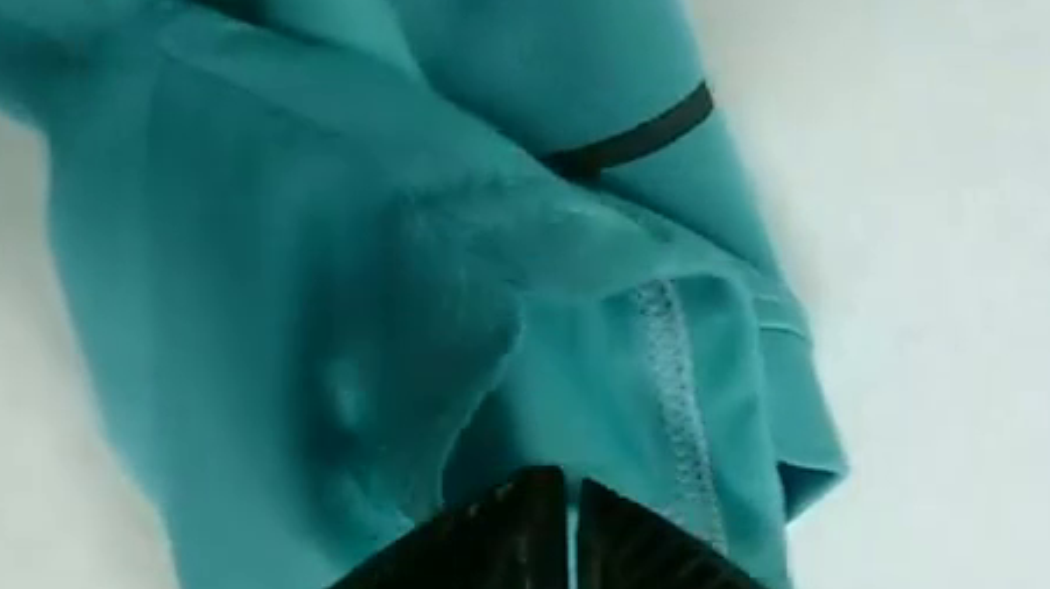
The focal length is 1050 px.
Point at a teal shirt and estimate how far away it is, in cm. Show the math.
Location: (322, 261)
Opposite edges: (66, 293), (697, 53)
Size in the image = √((697 − 66)² + (293 − 53)²) = 675 px
Real size ≈ 8.8 cm
Distance from the camera = focal length × real size ÷ size in the image = 1050 × 8.8 ÷ 675 = 13.7 cm
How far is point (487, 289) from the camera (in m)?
0.134
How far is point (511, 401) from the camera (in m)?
0.140
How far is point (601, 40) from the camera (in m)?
0.138
